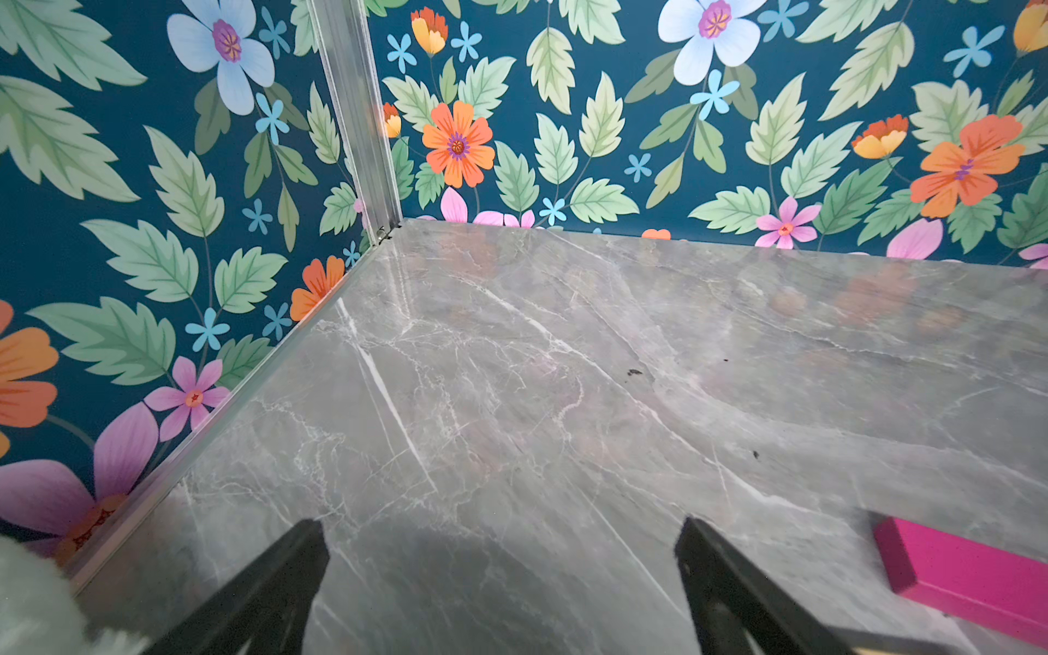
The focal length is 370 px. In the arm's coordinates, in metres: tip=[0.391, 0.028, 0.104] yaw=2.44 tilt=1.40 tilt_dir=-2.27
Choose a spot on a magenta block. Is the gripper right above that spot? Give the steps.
Magenta block: at (929, 571)
Spot straight below the gripper: (513, 652)
Error right in the image ≈ 0.176 m
Error up in the image ≈ 0.021 m
Image right, in the arm's axes = (cos(yaw), sin(yaw)) = (cos(2.44), sin(2.44)) = (-0.764, 0.645)
Image up, in the arm's axes = (-sin(yaw), cos(yaw)) = (-0.645, -0.764)
Move = error right * image right + error up * image up = 0.176 * (-0.764, 0.645) + 0.021 * (-0.645, -0.764) = (-0.148, 0.097) m
Target = tip + move = (0.391, 0.028) + (-0.148, 0.097) = (0.243, 0.125) m
Distance to move = sqrt((-0.148)^2 + 0.097^2) = 0.177 m
Lined up (within 0.02 m)? 0.177 >= 0.02, so no
